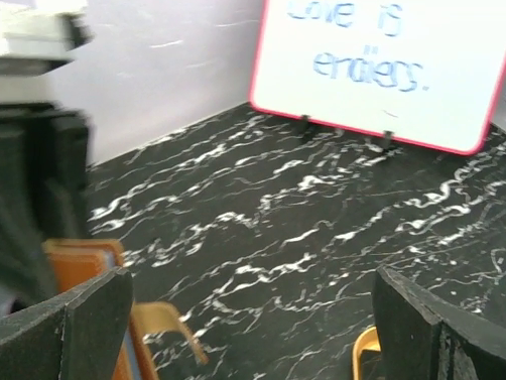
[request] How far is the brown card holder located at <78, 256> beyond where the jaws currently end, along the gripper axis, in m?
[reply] 0.061
